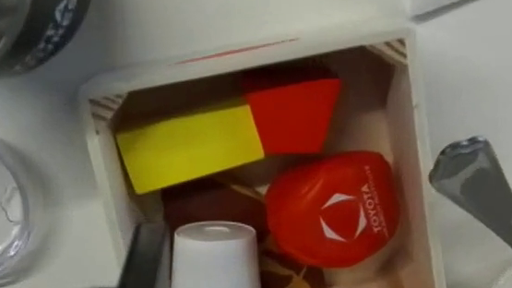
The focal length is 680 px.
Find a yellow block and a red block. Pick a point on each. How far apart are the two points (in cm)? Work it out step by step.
Yellow block: pixel (188, 147), depth ≈ 29.3 cm
Red block: pixel (291, 91), depth ≈ 27.9 cm
Gap in the image plane ≈ 4.8 cm
Depth gap = 29.3 − 27.9 = 1.4 cm
Distance = √(gap in the image plane² + depth gap²) = √(4.8² + 1.4²) = 5.0 cm
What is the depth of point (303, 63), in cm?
29.7
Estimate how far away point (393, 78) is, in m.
0.285
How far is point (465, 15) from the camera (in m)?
0.305
